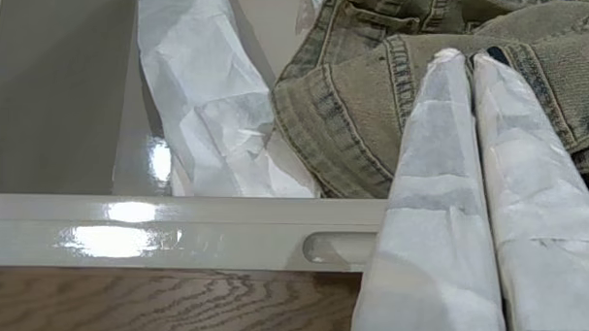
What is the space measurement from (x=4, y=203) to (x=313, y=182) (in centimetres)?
16.3

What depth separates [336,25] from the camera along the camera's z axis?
453 mm

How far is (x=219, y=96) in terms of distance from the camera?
0.46 meters

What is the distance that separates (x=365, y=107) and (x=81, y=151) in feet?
0.70

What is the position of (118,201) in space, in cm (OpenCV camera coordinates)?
(-8.6, 1.7, 34.4)

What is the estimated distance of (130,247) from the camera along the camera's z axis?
0.32 metres

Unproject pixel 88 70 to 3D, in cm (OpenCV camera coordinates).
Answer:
(-13.9, -6.7, 46.7)

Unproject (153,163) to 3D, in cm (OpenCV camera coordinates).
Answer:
(-10.1, -0.2, 50.0)

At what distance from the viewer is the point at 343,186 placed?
1.250 ft

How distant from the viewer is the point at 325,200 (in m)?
0.32

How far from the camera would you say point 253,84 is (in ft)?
1.53

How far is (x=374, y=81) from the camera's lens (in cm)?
35.6

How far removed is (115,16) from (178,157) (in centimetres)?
14.5

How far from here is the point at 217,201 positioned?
0.33 m

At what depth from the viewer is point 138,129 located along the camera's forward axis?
507mm
